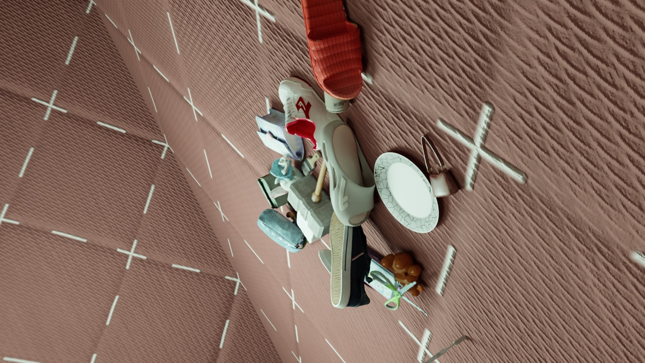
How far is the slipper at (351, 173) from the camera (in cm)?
106.2
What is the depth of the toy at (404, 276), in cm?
110.9
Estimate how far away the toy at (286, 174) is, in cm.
138.4
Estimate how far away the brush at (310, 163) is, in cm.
131.2
